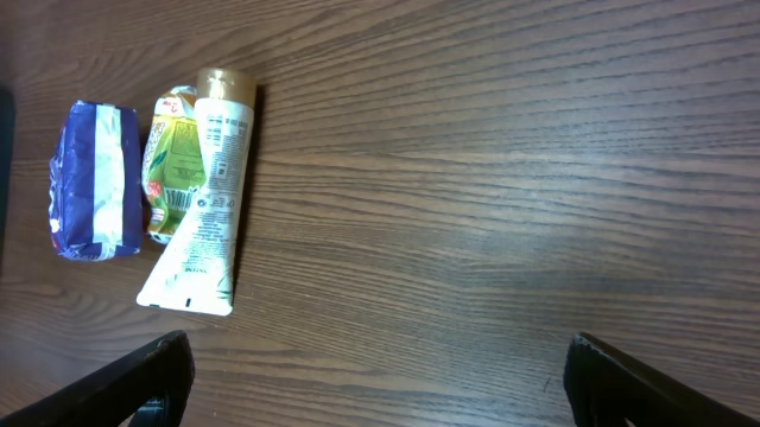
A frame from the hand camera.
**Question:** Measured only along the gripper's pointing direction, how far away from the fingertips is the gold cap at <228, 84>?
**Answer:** ~0.252 metres

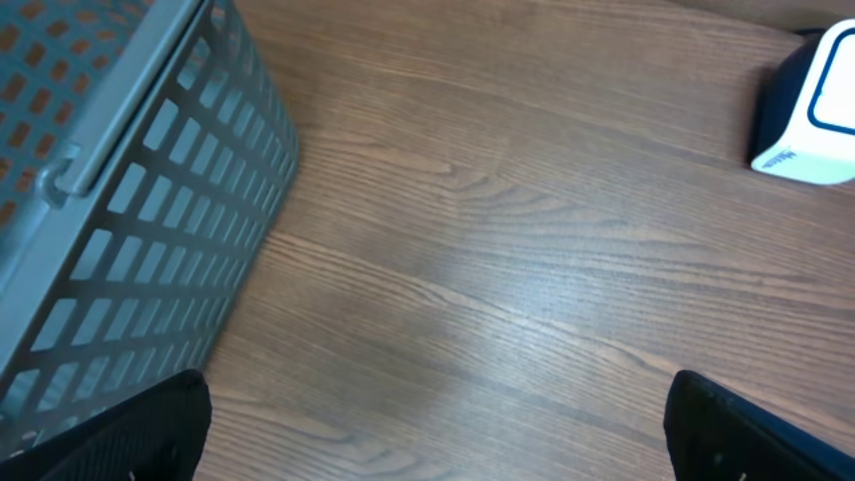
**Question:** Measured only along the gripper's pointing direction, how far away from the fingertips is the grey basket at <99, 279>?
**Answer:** ~0.116 metres

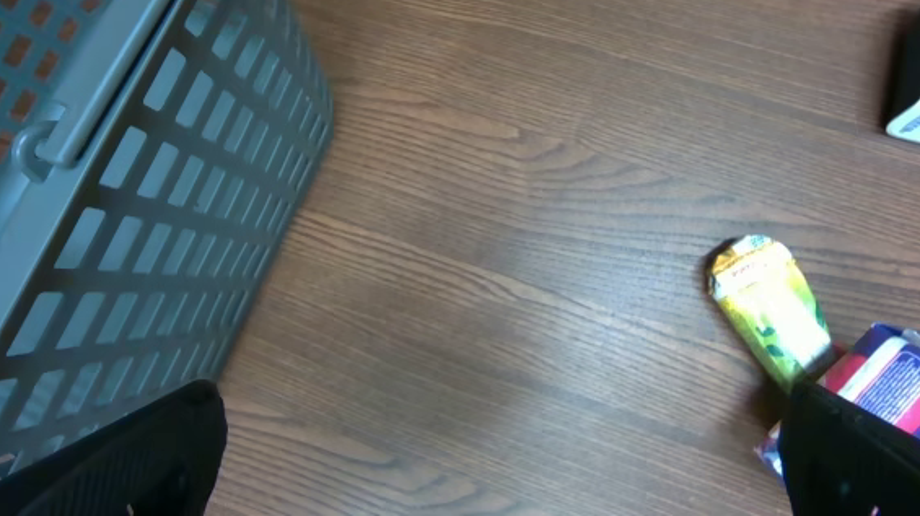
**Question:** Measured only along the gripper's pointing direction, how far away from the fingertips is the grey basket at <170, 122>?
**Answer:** ~0.157 metres

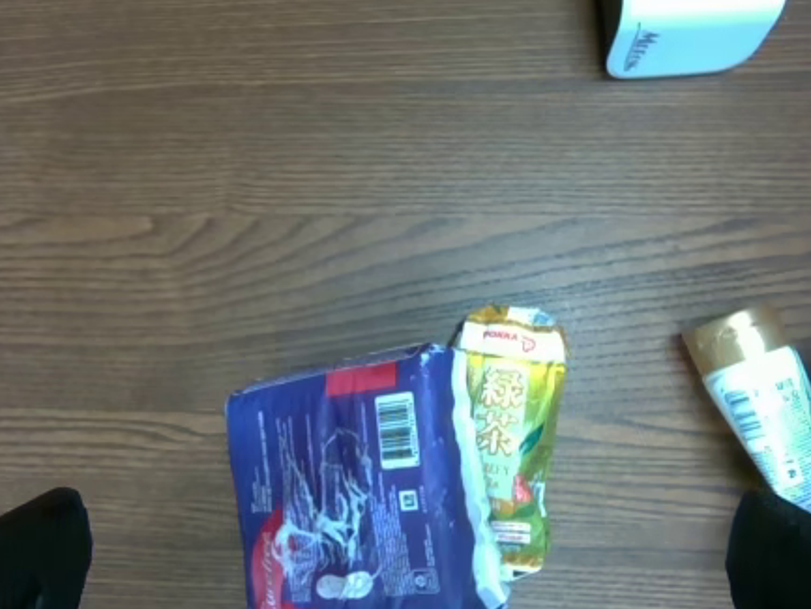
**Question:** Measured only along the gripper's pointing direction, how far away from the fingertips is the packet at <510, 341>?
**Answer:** ~0.214 metres

